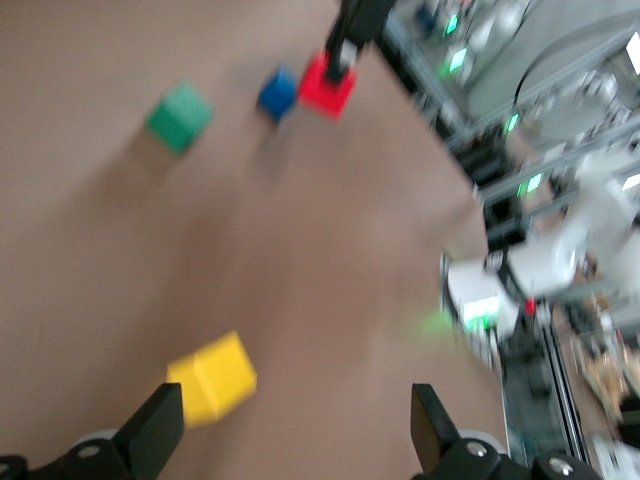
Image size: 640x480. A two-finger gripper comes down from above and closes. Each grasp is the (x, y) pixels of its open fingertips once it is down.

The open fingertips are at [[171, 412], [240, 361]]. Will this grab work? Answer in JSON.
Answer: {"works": true}

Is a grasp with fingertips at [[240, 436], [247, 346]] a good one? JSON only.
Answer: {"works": false, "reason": "slips"}

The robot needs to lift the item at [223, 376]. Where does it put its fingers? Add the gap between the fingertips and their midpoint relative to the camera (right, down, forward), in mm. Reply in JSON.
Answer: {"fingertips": [[200, 432], [213, 337]], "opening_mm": 87, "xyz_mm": [-108, 128, 360]}

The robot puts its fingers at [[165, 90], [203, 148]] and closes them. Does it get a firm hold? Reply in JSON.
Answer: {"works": true}

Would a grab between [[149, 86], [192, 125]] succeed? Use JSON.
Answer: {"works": false, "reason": "finger_hits_object"}

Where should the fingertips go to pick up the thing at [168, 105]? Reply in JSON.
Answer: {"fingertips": [[152, 100], [200, 144]]}

